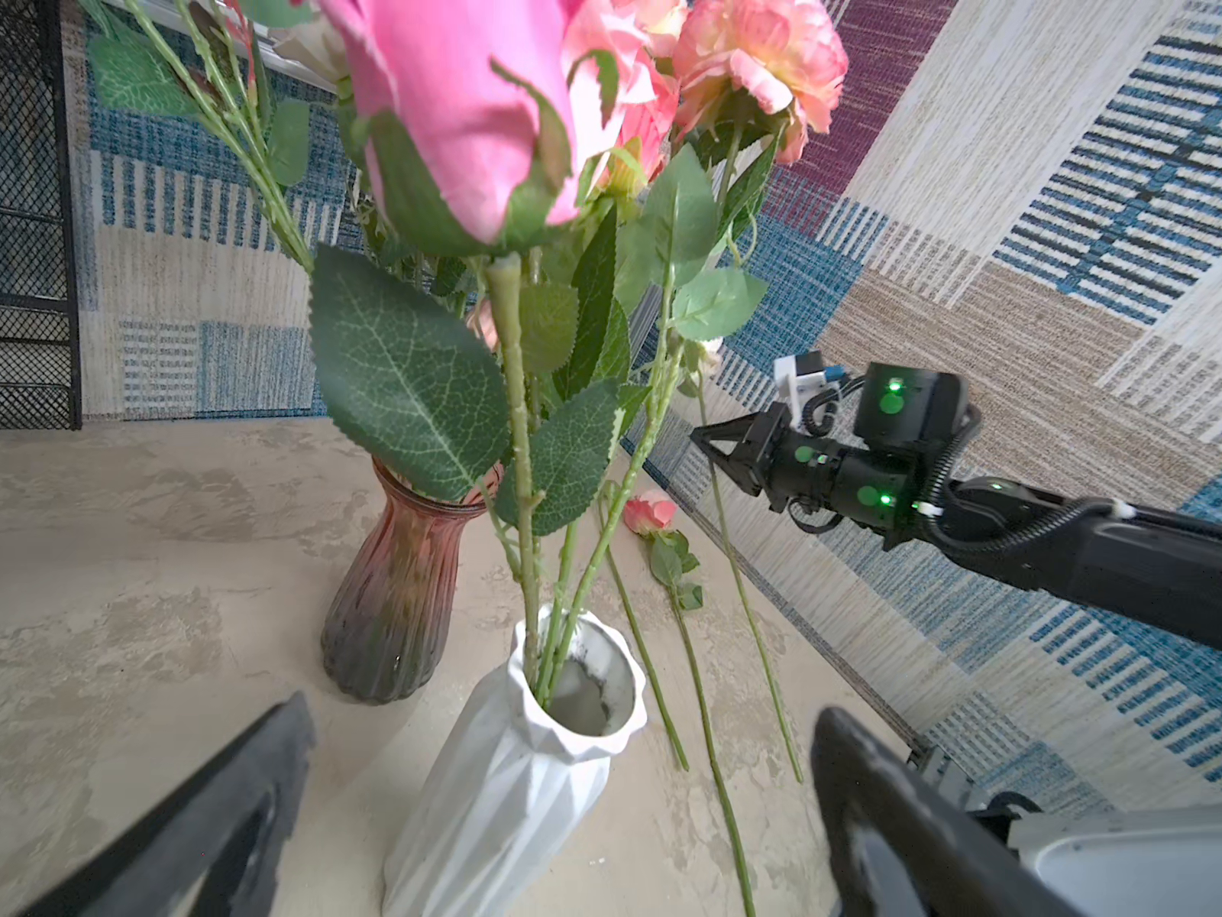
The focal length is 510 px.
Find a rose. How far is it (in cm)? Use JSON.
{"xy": [760, 46], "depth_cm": 18.5}
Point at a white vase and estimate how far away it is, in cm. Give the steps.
Position in the image: (515, 781)
Opposite edges: (447, 740), (578, 823)
Apparent size = sqrt((578 - 447)^2 + (823 - 740)^2) = 155 px
Real size: about 7.5 cm
Depth = focal length * real size / apparent size = 510 * 7.5 / 155 = 24.7 cm
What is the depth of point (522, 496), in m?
0.151
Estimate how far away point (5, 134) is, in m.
0.385
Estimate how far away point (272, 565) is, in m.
0.492
